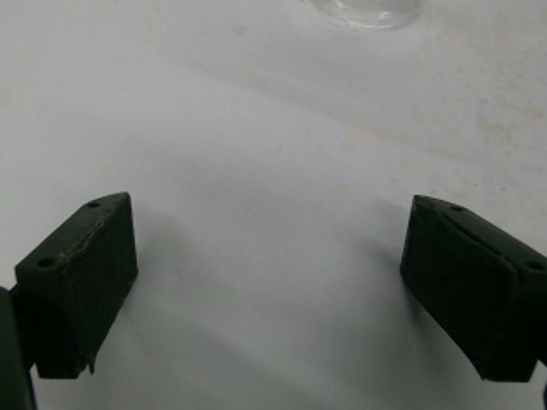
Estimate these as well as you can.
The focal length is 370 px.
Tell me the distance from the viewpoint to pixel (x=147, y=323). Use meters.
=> 0.100 m
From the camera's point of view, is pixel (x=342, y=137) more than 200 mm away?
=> no
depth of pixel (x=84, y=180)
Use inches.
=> 4.6 in
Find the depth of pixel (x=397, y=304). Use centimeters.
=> 11.1 cm
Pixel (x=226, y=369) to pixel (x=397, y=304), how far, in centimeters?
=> 5.2 cm
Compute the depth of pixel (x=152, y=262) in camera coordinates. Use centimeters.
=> 10.8 cm
